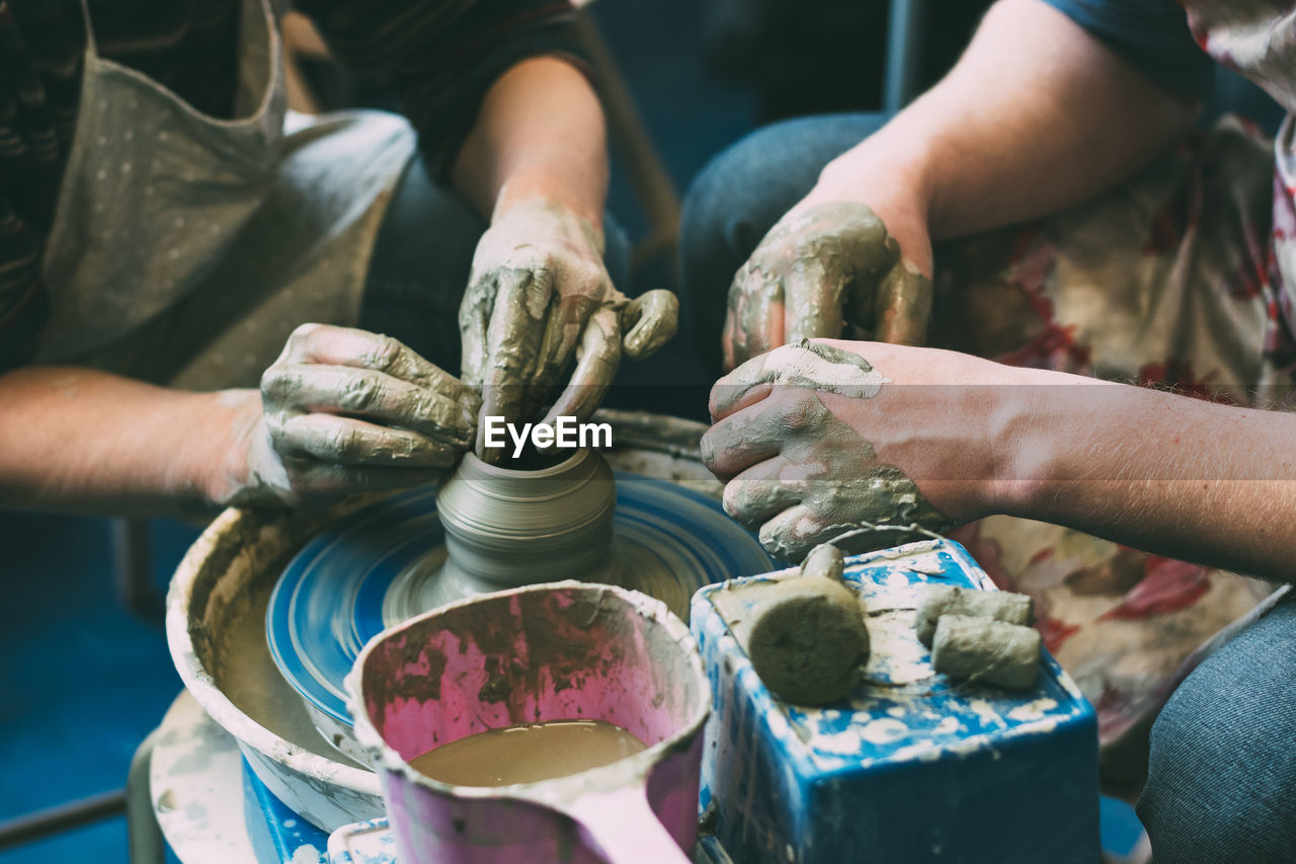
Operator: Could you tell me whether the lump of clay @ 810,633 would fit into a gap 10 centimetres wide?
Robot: Yes
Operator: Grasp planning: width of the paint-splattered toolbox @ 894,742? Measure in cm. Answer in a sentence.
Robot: The estimated width of the paint-splattered toolbox @ 894,742 is 16.0 centimetres.
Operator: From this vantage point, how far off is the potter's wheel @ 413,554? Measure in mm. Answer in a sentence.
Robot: From the viewpoint of this photo, the potter's wheel @ 413,554 is 962 millimetres away.
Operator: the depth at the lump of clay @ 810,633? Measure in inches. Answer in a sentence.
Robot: Seen from the camera, the lump of clay @ 810,633 lies at a depth of 25.3 inches.
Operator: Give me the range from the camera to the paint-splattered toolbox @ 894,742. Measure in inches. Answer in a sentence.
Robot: Seen from the camera, the paint-splattered toolbox @ 894,742 lies at a depth of 24.8 inches.
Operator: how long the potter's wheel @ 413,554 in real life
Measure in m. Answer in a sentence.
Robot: Physically, the potter's wheel @ 413,554 is about 0.291 metres in length.
